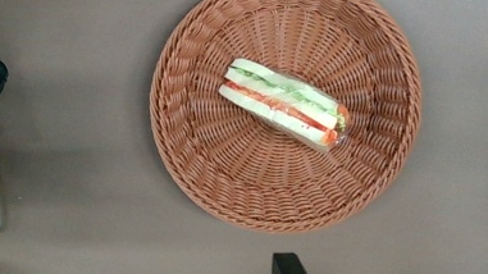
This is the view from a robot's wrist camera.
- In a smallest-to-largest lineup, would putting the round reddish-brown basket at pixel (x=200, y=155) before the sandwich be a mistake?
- yes
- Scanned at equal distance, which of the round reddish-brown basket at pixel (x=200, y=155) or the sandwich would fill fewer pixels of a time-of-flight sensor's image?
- the sandwich
